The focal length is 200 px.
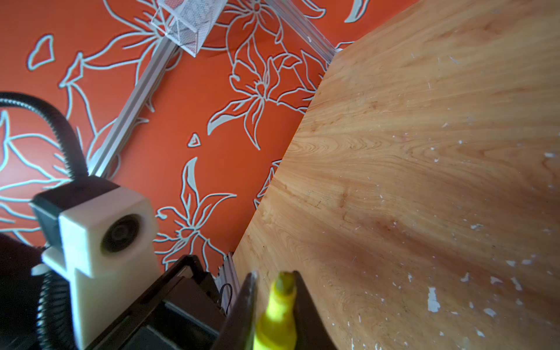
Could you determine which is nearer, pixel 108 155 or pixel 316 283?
pixel 316 283

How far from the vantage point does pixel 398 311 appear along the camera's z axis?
19.7 centimetres

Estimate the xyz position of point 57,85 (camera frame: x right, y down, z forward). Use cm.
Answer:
(-51.5, -18.6, 46.5)

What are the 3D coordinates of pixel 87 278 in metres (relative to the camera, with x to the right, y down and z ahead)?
(-0.093, 0.051, 0.098)

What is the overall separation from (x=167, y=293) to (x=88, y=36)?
640 millimetres

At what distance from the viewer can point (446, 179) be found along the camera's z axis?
0.706 feet

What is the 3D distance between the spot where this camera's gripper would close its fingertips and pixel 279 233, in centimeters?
36.0

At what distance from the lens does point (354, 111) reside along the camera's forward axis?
42.0 cm

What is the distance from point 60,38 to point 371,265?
767 millimetres

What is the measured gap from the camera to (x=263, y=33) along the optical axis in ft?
2.047

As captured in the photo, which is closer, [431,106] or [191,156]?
[431,106]

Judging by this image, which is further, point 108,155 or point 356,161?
point 108,155

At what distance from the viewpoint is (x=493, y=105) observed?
8.25 inches

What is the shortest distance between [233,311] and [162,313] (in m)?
0.086

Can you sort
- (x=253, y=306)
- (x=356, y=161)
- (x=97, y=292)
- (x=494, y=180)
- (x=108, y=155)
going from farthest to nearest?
(x=108, y=155) → (x=356, y=161) → (x=494, y=180) → (x=97, y=292) → (x=253, y=306)

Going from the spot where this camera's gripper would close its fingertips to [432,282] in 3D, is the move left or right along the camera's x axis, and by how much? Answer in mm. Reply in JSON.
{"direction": "right", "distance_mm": 152}

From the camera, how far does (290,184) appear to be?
0.506 m

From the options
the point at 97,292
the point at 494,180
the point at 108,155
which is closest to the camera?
the point at 97,292

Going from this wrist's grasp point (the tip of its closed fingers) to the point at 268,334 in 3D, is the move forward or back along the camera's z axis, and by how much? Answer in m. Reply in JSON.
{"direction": "back", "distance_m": 0.029}

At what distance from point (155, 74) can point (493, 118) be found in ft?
2.117

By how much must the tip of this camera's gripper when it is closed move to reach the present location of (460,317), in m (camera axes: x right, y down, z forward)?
(0.155, 0.063, 0.066)

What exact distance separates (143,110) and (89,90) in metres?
0.118

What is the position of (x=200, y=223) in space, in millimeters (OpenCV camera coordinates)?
(-226, 159, 612)

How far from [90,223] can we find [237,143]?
0.553 metres

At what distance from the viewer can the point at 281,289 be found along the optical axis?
7.0 cm

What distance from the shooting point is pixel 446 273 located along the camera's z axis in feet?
0.591

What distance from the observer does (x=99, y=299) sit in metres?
0.107
